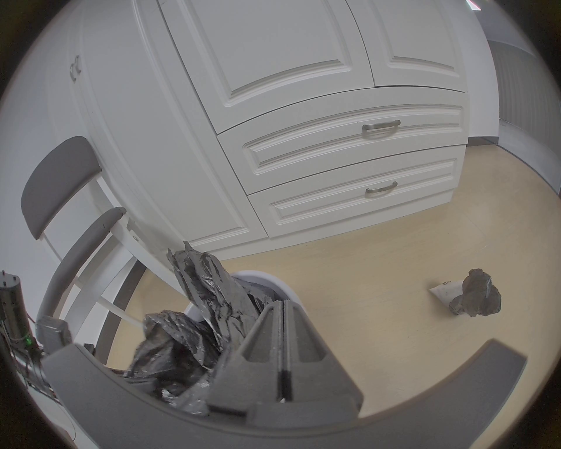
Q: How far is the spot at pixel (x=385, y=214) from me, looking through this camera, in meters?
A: 0.483 m
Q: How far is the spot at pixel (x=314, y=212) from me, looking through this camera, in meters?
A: 0.474 m
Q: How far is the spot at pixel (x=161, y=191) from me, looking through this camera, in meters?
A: 0.413 m
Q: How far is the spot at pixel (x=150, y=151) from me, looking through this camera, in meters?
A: 0.326 m
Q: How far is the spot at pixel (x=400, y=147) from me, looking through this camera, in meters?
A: 0.321 m
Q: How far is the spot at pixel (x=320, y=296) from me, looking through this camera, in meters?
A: 0.406 m
